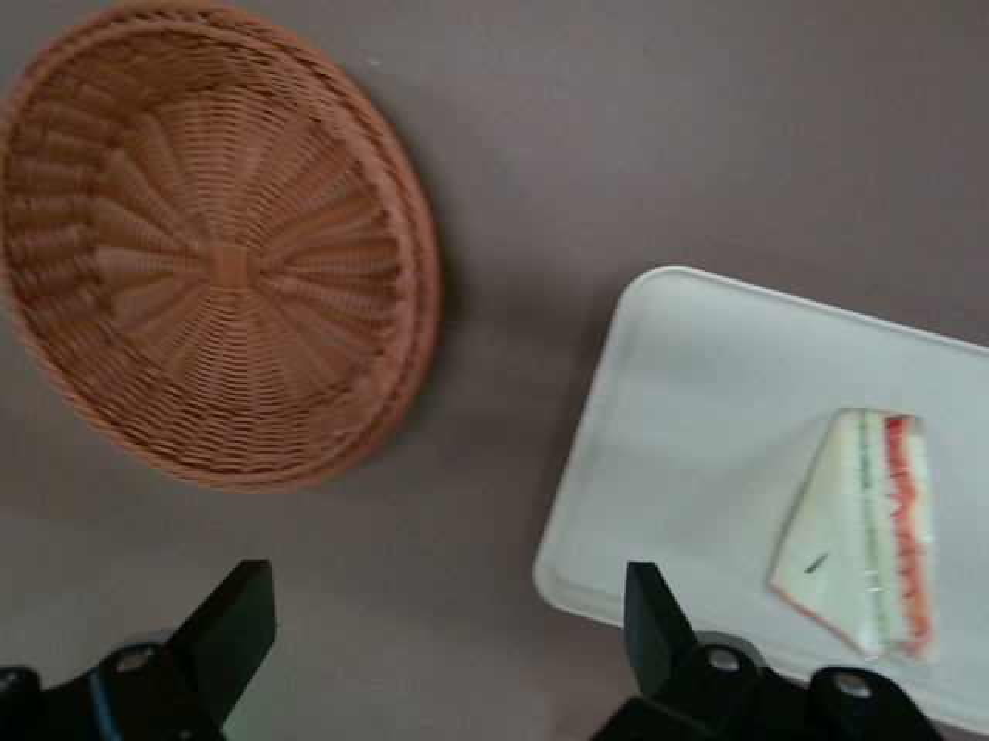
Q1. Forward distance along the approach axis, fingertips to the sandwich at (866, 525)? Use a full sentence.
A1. Along the gripper's pointing direction, the sandwich at (866, 525) lies ahead of the fingertips by 21.2 cm.

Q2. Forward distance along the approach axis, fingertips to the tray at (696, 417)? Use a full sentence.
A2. Along the gripper's pointing direction, the tray at (696, 417) lies ahead of the fingertips by 23.4 cm.

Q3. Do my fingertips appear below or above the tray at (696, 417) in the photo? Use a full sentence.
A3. The fingertips appear below the tray at (696, 417) in the photo.

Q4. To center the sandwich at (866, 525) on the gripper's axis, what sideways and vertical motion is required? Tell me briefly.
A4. Go 25.2 cm to the right and 8.0 cm down.

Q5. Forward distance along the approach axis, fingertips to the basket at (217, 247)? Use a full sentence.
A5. Along the gripper's pointing direction, the basket at (217, 247) lies ahead of the fingertips by 25.2 cm.

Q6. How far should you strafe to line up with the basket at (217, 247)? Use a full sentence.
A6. Centering the tool tip on the basket at (217, 247) calls for a sideways translation of 17.3 cm to the left.

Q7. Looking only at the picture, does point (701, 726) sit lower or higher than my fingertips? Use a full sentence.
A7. In the picture, point (701, 726) appears lower than the fingertips.

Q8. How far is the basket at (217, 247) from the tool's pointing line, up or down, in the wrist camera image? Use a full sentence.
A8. The vertical component of the basket at (217, 247)'s offset from the gripper axis, in the wrist image, is 9.9 cm up.

